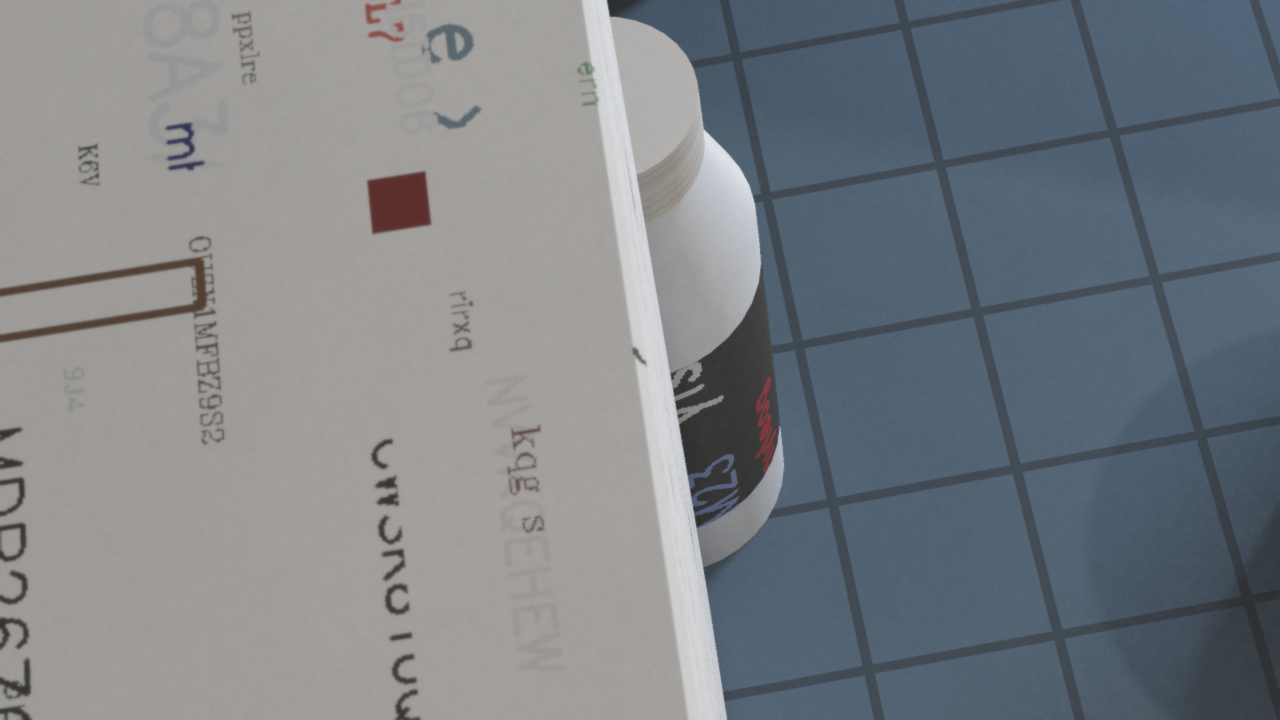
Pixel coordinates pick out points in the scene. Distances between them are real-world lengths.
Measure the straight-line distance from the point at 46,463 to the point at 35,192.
25 millimetres

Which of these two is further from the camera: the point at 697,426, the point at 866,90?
The point at 866,90

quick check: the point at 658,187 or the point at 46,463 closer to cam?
The point at 46,463

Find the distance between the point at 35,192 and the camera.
252 millimetres

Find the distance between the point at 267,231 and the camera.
248 millimetres

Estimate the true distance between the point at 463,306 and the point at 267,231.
18 millimetres

